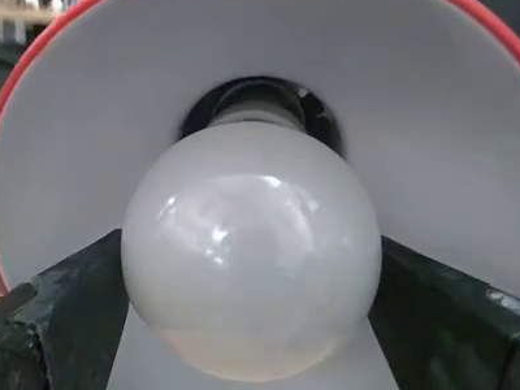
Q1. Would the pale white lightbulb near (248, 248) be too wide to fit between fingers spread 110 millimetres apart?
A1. no

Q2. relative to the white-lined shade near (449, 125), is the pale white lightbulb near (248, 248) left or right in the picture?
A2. left

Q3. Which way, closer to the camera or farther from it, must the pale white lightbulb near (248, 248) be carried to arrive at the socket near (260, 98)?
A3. farther

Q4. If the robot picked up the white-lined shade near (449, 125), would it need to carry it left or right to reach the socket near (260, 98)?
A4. left

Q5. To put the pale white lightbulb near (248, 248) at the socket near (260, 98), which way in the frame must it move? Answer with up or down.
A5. up

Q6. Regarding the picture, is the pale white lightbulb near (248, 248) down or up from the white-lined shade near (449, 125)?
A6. down

